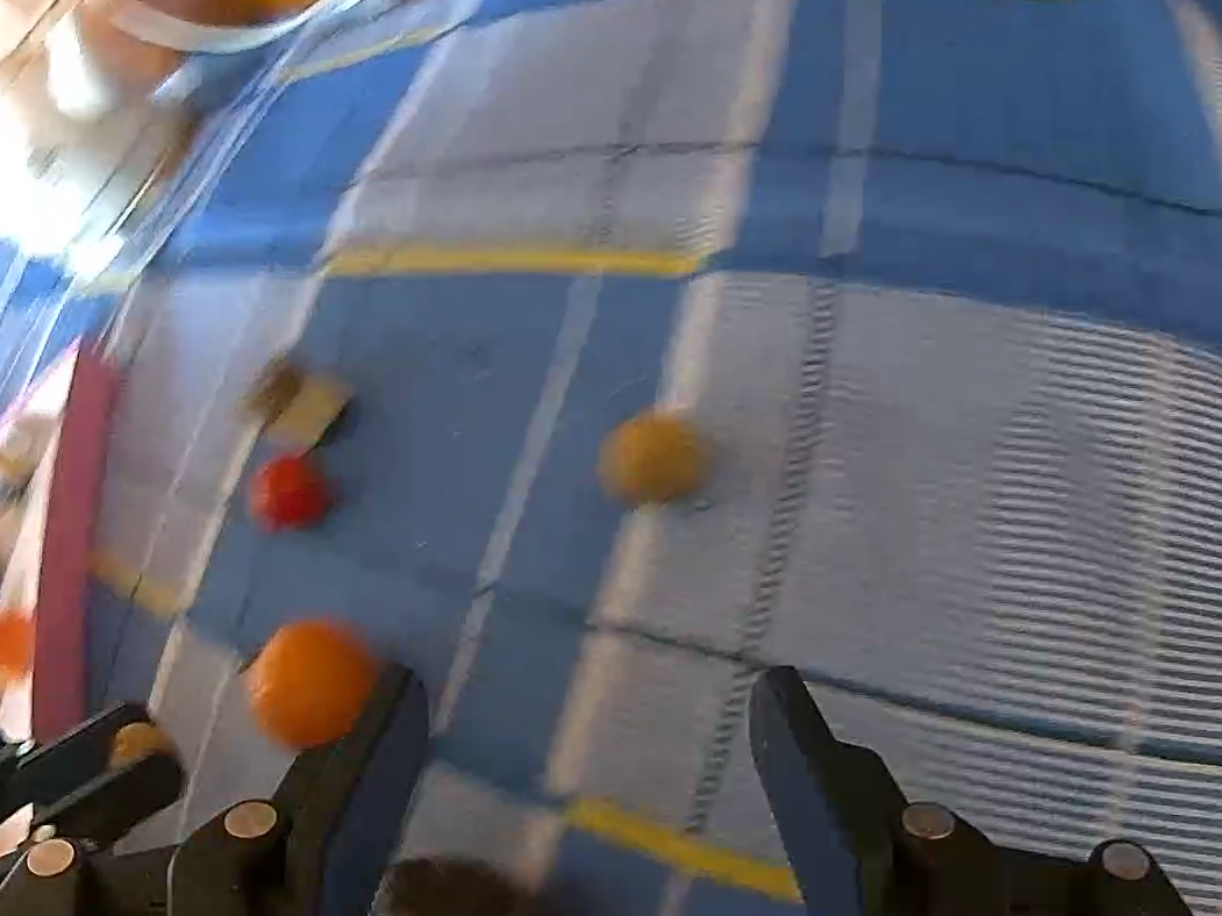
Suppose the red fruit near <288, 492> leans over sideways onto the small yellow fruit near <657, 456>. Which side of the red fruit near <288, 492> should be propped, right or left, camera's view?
right

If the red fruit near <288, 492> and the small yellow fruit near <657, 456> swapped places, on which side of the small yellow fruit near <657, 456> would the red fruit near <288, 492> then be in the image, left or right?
right

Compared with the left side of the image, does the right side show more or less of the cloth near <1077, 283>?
more

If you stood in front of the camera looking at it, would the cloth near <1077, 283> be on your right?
no

